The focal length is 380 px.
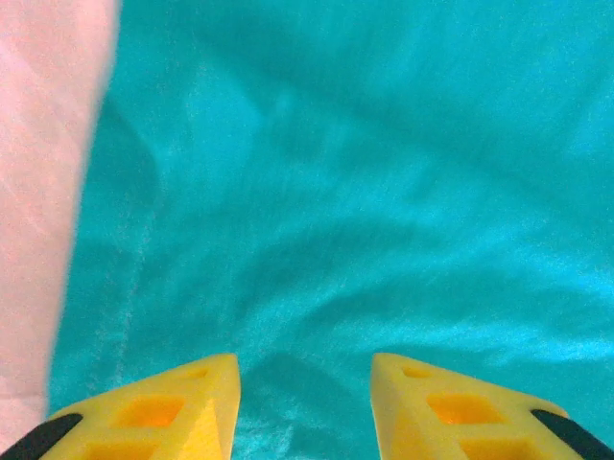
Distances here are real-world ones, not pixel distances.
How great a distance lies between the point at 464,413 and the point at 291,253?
6.1 centimetres

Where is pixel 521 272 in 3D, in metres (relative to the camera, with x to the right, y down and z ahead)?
(0.076, 0.014, 0.129)

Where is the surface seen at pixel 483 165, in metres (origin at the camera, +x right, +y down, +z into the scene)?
(0.056, -0.020, 0.116)

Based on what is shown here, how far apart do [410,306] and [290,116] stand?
0.236 ft

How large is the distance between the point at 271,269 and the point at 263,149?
0.035m

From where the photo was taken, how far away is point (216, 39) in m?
0.094

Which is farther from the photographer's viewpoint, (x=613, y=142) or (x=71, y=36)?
(x=613, y=142)

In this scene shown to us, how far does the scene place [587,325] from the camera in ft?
0.460

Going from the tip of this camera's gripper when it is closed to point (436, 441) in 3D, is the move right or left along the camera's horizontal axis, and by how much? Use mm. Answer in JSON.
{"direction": "right", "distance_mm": 19}

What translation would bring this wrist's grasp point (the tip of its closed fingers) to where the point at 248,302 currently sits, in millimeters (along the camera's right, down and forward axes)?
(-17, -14, 22)

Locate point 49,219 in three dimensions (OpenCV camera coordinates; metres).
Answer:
(-0.066, -0.003, 0.098)

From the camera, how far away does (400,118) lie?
4.24 inches

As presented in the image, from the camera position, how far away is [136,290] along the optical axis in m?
0.108

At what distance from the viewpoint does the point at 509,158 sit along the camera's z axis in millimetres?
117

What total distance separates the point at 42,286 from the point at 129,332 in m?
0.026

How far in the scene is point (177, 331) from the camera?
11.4cm

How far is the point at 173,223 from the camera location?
0.344 feet

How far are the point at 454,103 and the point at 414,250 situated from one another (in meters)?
0.045

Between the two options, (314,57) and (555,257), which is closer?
(314,57)

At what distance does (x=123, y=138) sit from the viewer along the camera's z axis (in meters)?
0.097

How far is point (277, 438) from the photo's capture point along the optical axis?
0.429 ft

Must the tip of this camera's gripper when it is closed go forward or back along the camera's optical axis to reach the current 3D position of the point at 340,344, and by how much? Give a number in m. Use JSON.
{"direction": "forward", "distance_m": 0.032}

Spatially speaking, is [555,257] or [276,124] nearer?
[276,124]

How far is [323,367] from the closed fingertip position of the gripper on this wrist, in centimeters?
3.5

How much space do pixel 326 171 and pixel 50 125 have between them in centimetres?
7.2
